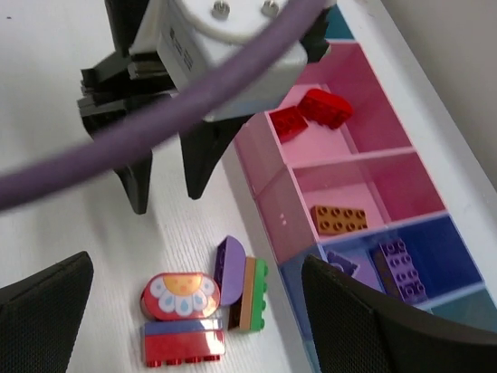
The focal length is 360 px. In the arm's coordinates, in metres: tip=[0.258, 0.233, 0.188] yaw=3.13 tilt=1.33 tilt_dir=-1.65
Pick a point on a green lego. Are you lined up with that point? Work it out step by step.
Green lego: pixel (259, 303)
Spot straight below the gripper: (149, 319)
Error right in the image ≈ 0.093 m
Error up in the image ≈ 0.017 m
Image right, in the arm's axes = (cos(yaw), sin(yaw)) = (cos(3.13), sin(3.13)) = (-1.000, 0.012)
Image up, in the arm's axes = (-sin(yaw), cos(yaw)) = (-0.012, -1.000)
Move = error right * image right + error up * image up = 0.093 * (-1.000, 0.012) + 0.017 * (-0.012, -1.000) = (-0.093, -0.016) m
Target = tip + move = (0.258, 0.233) + (-0.093, -0.016) = (0.165, 0.217) m
Distance to move = sqrt((-0.093)^2 + (-0.016)^2) = 0.094 m
Lined up (within 0.02 m)? 0.094 >= 0.02, so no
